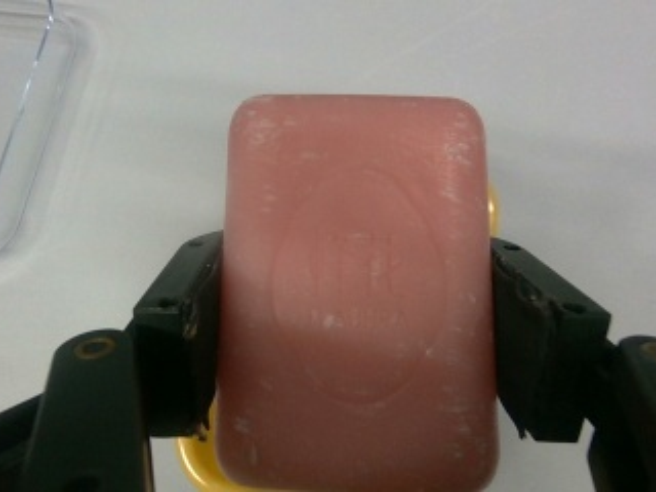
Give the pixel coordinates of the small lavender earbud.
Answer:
Not in this picture.
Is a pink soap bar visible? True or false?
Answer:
True.
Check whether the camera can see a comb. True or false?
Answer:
False.
